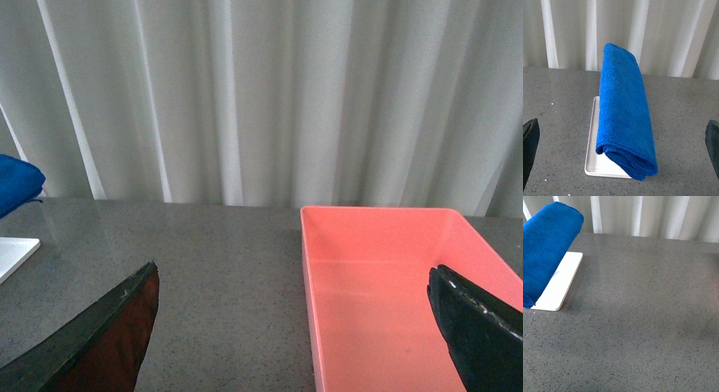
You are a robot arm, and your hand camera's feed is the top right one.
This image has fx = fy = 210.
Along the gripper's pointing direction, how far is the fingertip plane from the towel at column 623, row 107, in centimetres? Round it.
Roughly 20 cm
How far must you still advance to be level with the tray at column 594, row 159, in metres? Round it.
Roughly 0.20 m
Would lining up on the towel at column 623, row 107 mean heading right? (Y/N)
Y
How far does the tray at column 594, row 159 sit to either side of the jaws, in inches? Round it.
Left: 1 in
